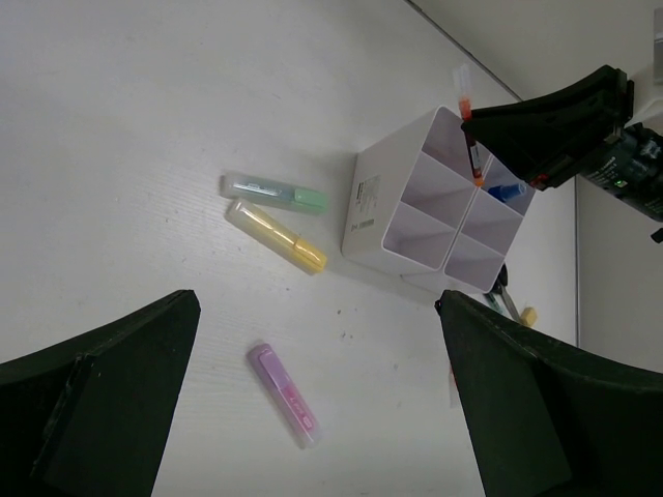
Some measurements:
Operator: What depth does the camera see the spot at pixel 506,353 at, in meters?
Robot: Depth: 0.095 m.
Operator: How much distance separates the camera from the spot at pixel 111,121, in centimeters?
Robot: About 34.8 cm.
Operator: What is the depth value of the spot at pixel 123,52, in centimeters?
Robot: Depth: 36.1 cm.
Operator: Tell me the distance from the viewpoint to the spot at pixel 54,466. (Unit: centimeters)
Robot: About 7.4 cm.
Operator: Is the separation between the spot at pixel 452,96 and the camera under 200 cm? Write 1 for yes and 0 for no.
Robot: 1
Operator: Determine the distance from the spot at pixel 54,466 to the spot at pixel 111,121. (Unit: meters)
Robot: ~0.344 m
